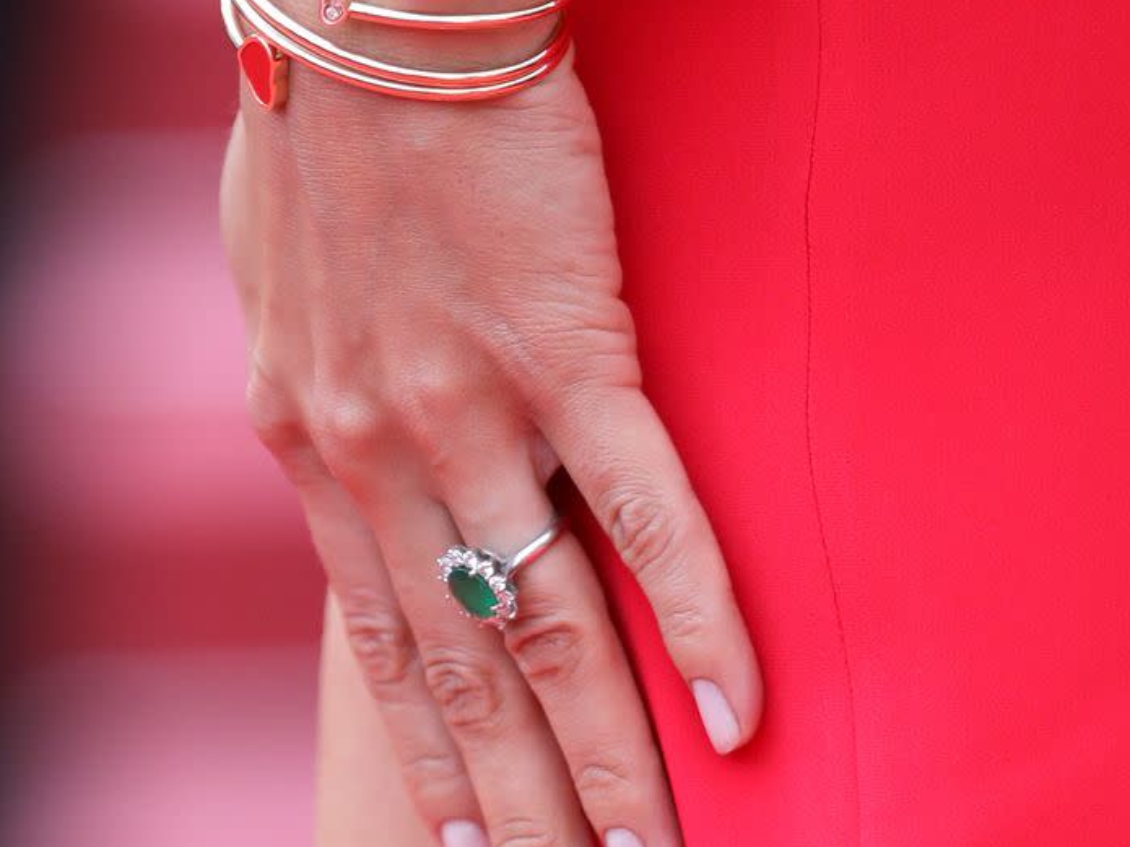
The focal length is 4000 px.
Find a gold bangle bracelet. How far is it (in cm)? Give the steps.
Pixel: (337, 65)
Edge pixels: (234, 46), (548, 73)
Size in the image = sqrt((548 - 234)^2 + (73 - 46)^2) = 315 px
Actual size: about 5.5 cm
Depth = focal length * actual size / size in the image = 4000 * 5.5 / 315 = 69.8 cm
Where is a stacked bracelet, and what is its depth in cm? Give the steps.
Pixel: (332, 60)
Edge pixels: (220, 13), (561, 60)
Size in the image = sqrt((561 - 220)^2 + (60 - 13)^2) = 344 px
Actual size: about 6.0 cm
Depth = focal length * actual size / size in the image = 4000 * 6.0 / 344 = 69.8 cm
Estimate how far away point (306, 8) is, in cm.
69.1
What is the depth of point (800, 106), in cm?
66.7
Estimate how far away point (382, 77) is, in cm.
68.0
